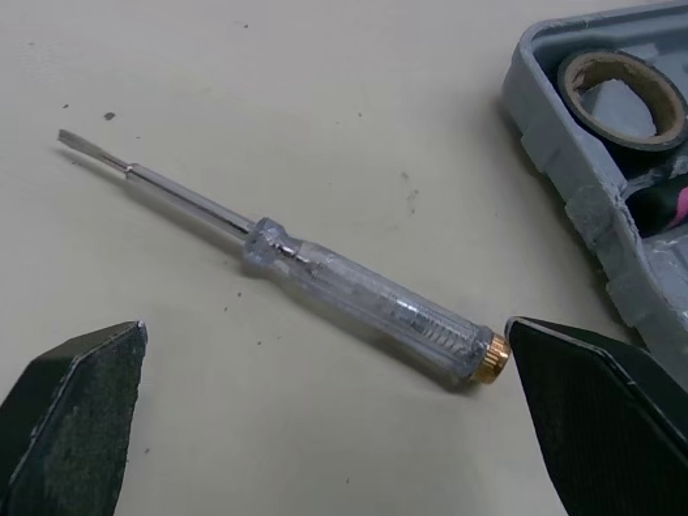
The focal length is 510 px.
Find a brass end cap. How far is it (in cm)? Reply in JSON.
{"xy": [498, 353], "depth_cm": 12.1}
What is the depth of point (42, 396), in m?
0.065
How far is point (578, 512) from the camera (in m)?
0.075
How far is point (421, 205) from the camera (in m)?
0.144
